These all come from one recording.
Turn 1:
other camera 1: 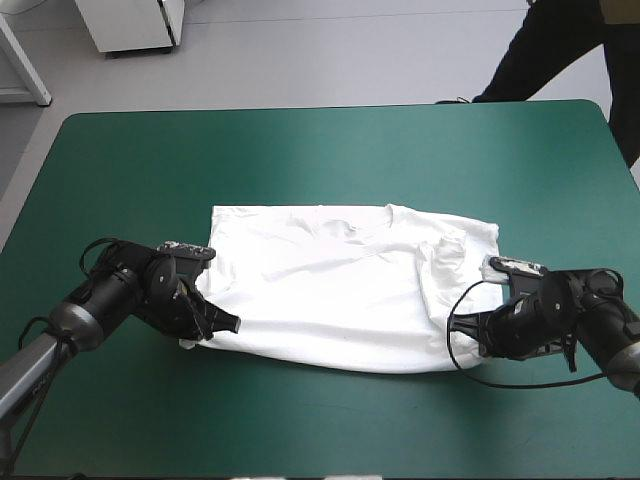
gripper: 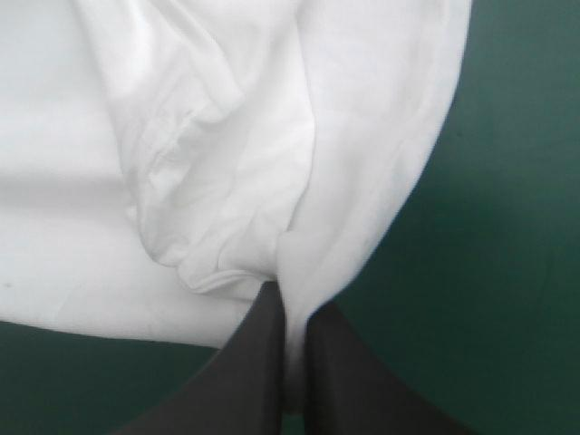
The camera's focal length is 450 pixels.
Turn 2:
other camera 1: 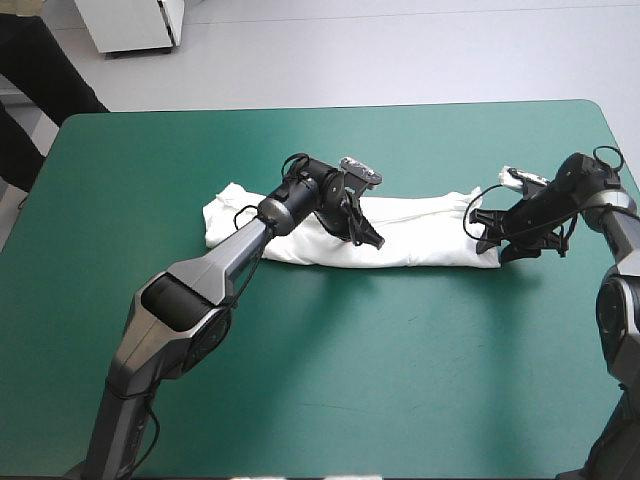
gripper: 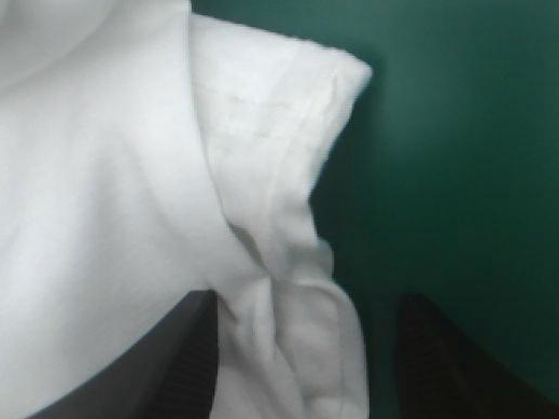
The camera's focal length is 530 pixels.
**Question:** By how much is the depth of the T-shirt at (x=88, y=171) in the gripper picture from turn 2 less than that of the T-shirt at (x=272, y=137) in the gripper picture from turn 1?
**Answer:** 3.2cm.

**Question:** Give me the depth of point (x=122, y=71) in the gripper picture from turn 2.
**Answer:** 11.3cm.

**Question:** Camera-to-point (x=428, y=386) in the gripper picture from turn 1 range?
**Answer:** 17.7cm.

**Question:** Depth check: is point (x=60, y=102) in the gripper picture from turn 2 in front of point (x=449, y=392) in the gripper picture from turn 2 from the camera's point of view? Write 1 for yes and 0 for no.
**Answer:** 0

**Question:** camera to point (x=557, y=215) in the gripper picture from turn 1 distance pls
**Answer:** 15.2cm.

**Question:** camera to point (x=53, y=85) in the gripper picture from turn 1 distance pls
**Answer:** 16.1cm.

